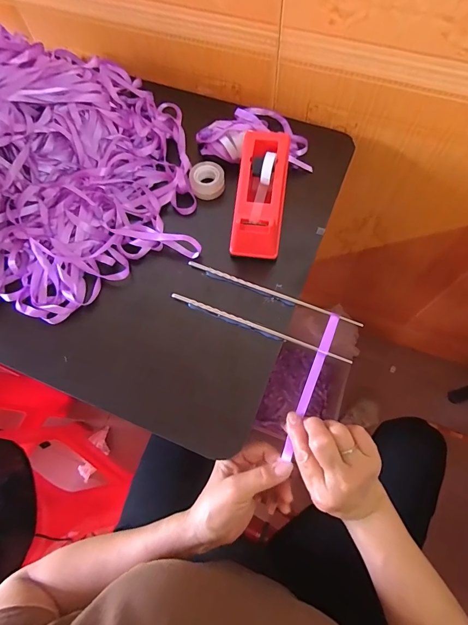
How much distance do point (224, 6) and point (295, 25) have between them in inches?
4.00

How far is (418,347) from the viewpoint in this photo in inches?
44.01

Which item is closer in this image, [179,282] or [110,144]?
[179,282]

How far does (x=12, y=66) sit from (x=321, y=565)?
34.15 inches

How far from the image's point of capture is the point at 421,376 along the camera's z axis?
113.2 centimetres

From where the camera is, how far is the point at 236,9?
0.476 m

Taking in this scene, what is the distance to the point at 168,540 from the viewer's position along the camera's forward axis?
14.47 inches

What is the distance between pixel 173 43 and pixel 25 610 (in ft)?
2.381

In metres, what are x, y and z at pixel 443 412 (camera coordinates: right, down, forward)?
(0.660, 0.316, 1.112)

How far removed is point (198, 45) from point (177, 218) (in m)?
0.289

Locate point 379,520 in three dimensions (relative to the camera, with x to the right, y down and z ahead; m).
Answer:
(0.150, 0.215, 0.364)

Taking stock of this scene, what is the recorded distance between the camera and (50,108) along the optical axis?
1.500ft

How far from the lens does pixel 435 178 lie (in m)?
0.583

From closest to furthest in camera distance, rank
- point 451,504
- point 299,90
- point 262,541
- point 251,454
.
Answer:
point 251,454 < point 299,90 < point 262,541 < point 451,504

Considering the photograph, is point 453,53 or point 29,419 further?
point 29,419

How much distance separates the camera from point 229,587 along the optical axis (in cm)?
30.2

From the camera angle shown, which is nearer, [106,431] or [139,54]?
[139,54]

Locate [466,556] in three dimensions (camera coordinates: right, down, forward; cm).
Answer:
(82.1, 86.1, 124.4)

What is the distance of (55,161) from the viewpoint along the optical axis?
1.568 feet

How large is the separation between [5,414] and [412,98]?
3.743ft

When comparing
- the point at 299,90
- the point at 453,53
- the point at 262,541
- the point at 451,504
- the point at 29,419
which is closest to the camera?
the point at 453,53

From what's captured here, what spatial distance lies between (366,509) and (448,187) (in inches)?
20.37

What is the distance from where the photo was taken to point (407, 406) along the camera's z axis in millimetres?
1155
